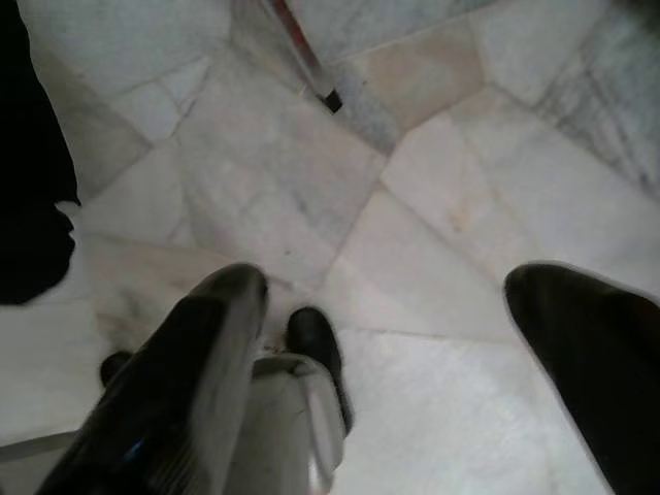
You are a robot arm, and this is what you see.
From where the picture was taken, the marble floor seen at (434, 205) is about 0.638 metres away.
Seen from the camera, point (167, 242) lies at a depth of 0.636 metres.
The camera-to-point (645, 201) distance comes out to 0.642 metres.
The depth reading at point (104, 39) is 0.657 metres.
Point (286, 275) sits 0.637 metres from the camera.
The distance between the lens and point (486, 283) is 0.634 metres.
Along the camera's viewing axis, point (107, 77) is 0.654 metres out.
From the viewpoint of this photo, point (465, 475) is 0.632 metres away.
